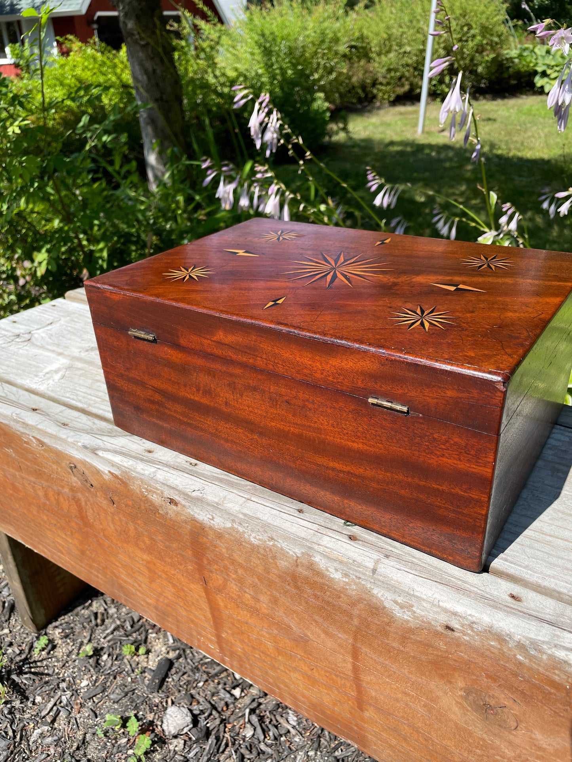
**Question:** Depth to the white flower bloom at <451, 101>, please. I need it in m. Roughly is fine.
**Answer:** 0.71

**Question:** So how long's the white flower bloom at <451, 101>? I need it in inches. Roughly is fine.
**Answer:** 2

